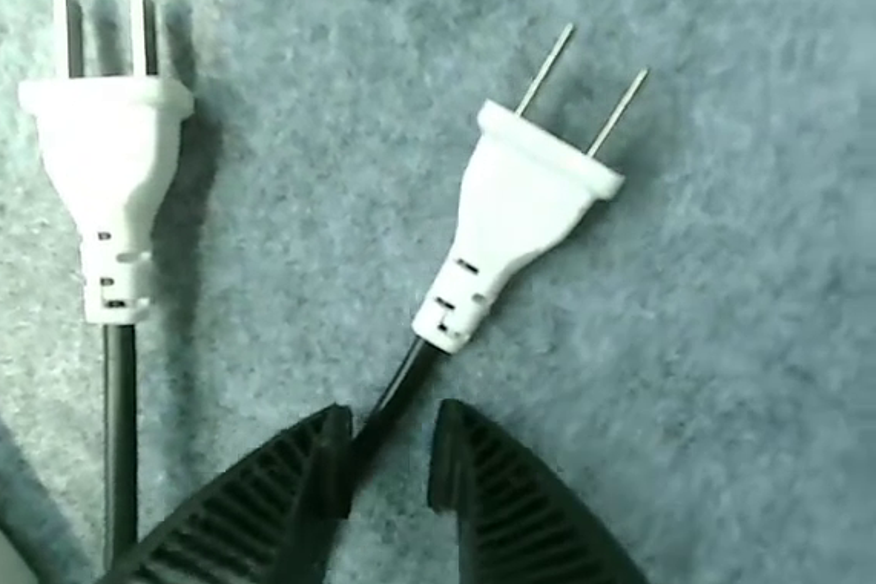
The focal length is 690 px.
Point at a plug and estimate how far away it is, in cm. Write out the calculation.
Pixel: (106, 131)
Edges: (48, 173), (178, 133)
Size in pixels = sqrt((178 - 48)**2 + (173 - 133)**2) = 136 px
Real size ~ 2.4 cm
Distance from the camera = focal length * real size / size in pixels = 690 * 2.4 / 136 = 12.2 cm
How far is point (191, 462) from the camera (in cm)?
13.8
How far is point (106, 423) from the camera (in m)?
0.129
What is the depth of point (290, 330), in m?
0.133
